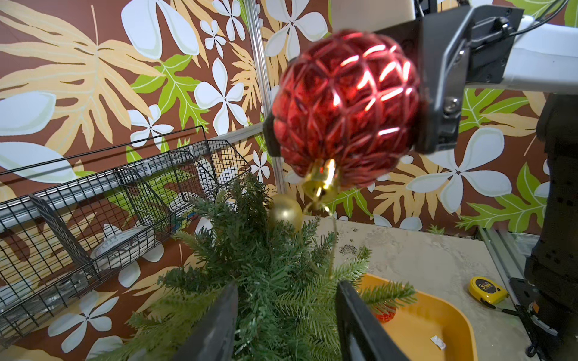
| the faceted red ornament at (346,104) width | 0.05 metres. |
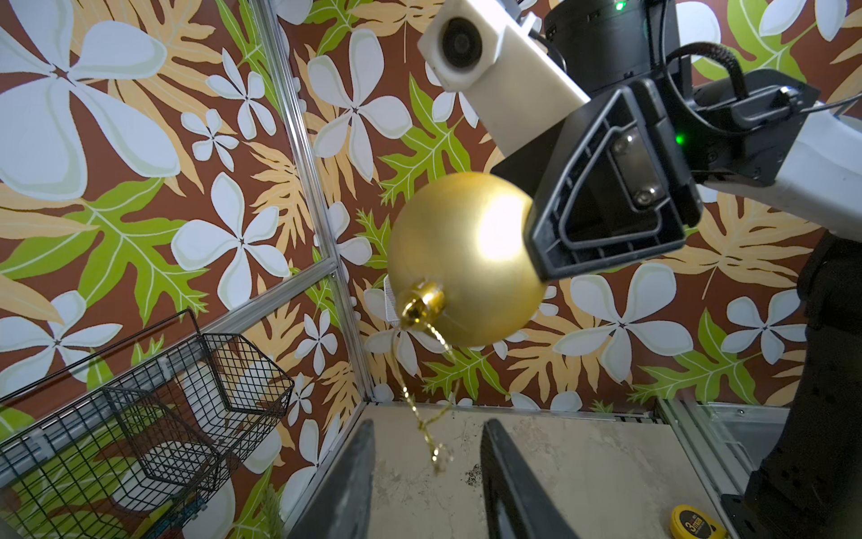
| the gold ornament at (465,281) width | 0.04 metres. |
